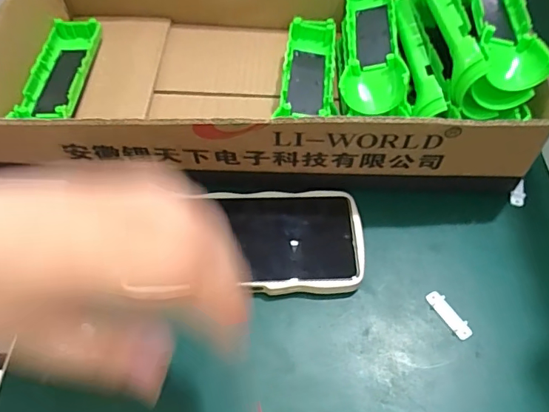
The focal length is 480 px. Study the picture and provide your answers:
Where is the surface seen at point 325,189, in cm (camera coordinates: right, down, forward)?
(4.0, -1.3, 37.4)

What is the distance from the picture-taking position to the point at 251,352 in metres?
0.312

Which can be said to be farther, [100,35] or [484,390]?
[100,35]

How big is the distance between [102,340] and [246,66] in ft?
1.089

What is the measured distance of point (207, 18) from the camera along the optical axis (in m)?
0.500

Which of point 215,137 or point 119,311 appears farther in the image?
point 215,137

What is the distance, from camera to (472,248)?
1.178 feet

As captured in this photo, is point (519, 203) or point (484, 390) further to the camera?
point (519, 203)

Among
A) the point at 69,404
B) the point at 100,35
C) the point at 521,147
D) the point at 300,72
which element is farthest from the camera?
the point at 100,35

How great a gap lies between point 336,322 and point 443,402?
0.274ft

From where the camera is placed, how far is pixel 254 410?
0.957ft

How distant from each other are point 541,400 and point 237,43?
0.405m

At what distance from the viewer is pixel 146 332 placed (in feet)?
0.635

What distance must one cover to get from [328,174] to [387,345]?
0.132 meters

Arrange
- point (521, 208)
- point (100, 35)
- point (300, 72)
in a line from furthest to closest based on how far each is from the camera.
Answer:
1. point (100, 35)
2. point (300, 72)
3. point (521, 208)

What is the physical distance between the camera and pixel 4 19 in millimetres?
396

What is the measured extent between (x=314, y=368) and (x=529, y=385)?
5.50 inches

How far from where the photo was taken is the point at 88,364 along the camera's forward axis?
0.192 meters

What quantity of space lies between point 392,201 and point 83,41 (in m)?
0.332

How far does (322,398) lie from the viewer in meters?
0.297

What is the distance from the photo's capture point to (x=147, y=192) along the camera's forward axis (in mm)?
213

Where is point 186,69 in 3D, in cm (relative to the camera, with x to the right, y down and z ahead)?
(-8.3, -12.9, 46.5)

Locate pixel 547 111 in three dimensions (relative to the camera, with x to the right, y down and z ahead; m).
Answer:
(0.192, -0.067, 0.327)
